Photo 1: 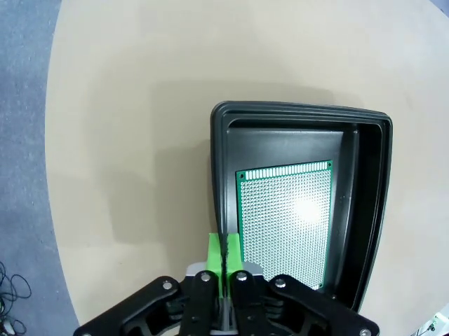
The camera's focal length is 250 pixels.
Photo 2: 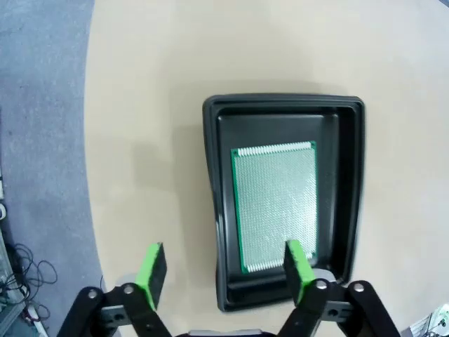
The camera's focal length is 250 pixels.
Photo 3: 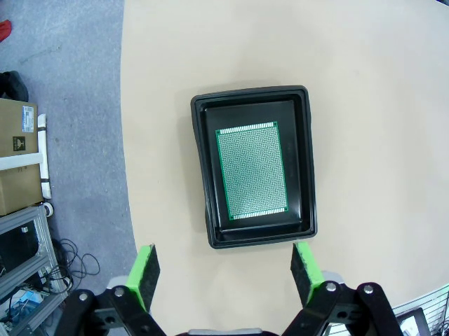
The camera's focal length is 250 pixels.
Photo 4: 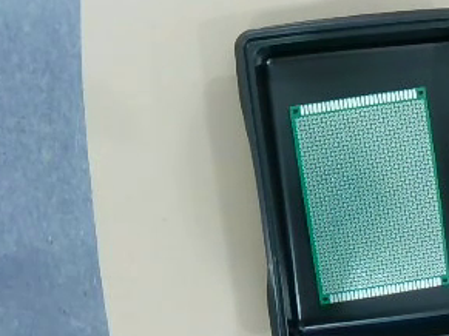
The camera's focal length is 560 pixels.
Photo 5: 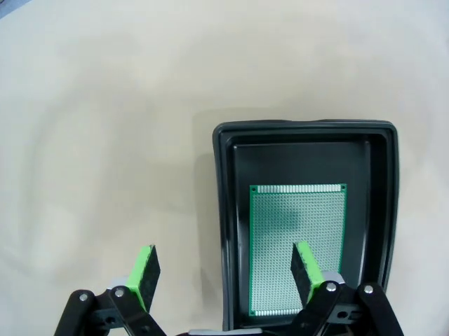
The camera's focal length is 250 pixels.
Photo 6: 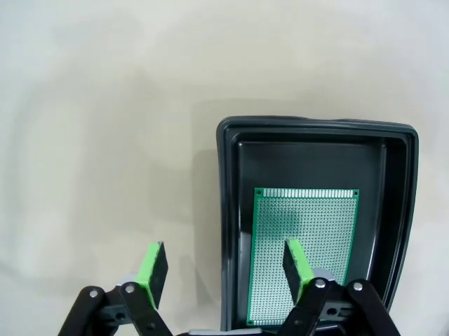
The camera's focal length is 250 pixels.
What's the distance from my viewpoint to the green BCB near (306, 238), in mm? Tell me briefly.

Around 175 mm.

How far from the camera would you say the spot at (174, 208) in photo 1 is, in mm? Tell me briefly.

That's 167 mm.

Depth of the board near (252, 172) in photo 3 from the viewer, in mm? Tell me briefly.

324 mm from the camera.

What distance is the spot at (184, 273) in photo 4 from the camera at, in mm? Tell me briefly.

The depth is 339 mm.

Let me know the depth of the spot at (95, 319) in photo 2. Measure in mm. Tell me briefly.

Estimated at 90 mm.

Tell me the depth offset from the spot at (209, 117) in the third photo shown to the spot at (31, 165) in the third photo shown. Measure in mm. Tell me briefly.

The spot at (31, 165) in the third photo shown is farther by 790 mm.

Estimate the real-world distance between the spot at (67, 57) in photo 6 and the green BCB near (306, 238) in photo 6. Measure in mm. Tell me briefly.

About 240 mm, straight-line.

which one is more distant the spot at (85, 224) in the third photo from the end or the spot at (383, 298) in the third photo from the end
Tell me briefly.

The farther one is the spot at (85, 224) in the third photo from the end.

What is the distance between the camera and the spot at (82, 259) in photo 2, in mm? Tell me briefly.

1065 mm from the camera.

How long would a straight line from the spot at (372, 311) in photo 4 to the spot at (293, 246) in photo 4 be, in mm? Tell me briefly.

Roughly 64 mm.

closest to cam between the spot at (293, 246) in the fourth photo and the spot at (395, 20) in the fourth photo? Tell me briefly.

The spot at (395, 20) in the fourth photo is in front.

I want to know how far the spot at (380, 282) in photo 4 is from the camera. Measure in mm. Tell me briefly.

317 mm from the camera.

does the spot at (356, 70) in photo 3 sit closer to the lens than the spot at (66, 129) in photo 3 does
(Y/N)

Y

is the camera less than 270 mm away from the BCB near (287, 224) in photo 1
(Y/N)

Y

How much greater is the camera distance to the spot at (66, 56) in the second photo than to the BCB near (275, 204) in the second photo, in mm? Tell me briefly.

Approximately 673 mm.

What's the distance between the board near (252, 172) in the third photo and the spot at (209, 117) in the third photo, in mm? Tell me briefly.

About 88 mm, straight-line.

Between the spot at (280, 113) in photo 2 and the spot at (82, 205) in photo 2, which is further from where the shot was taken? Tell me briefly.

The spot at (82, 205) in photo 2 sits farther back.

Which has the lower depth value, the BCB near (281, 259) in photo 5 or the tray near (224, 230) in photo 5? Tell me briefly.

Looks like the tray.

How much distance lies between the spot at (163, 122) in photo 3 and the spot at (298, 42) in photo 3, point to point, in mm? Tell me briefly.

212 mm

